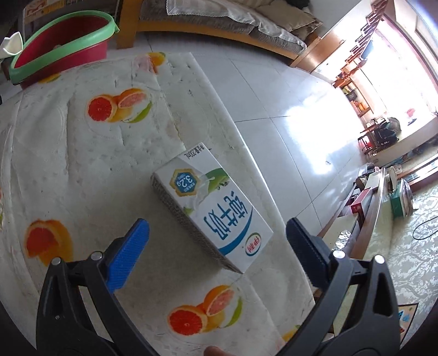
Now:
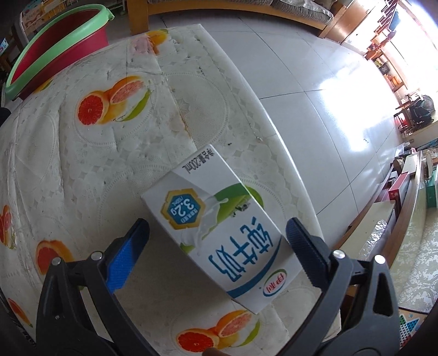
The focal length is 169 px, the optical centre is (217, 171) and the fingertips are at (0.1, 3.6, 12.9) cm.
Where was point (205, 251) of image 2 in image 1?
[201, 213]
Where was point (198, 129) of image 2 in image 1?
[187, 136]
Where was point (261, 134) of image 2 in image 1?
[233, 144]
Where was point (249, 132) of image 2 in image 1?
[224, 141]
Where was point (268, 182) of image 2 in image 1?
[239, 178]
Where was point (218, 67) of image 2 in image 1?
[203, 91]
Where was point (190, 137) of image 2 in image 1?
[182, 141]
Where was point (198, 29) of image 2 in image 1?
[189, 57]
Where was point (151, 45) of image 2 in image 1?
[151, 65]
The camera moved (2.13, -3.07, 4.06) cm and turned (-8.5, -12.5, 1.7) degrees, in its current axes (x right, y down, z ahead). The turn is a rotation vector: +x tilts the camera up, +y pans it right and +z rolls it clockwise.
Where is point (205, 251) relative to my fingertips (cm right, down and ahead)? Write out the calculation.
In image 1: (201, 213)
Lens distortion: too large to triangulate
Estimated depth ≈ 8.3 cm
Right of the camera ≈ -0.7 cm
Down from the camera ≈ 4.3 cm
From the fingertips = (right, down, depth) - fingertips = (-0.7, 4.3, 8.3) - (0.1, 3.6, 12.9) = (-0.8, 0.7, -4.6) cm
Between the fingers? maybe
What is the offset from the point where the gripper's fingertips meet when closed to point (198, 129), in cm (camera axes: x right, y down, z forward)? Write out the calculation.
In image 1: (187, 136)
Lens distortion: small
With the camera's turn undone = (187, 136) rotated by (8.5, 12.5, -1.7) degrees = (222, 110)
Shift in x = 222 - 198 = 24 px
Pixels from centre = 222 - 217 = 5 px
Depth = (focal length × move right - pixels from centre × move ahead) / shift = (169 × 2.13 - 5 × 4.06) / 24 = (359.97 - 20.3) / 24 = 339.67 / 24 = 14.2 cm
Right of the camera = (x - centre x) × depth / focal length = (198 - 217) × 14.2 / 169 = -1.6 cm
Down from the camera = (y - centre y) × depth / focal length = (129 - 171) × 14.2 / 169 = -3.5 cm
From the fingertips = (right, down, depth) - fingertips = (-1.6, -3.5, 14.2) - (0.1, 3.6, 12.9) = (-1.7, -7.1, 1.3) cm
Between the fingers? no
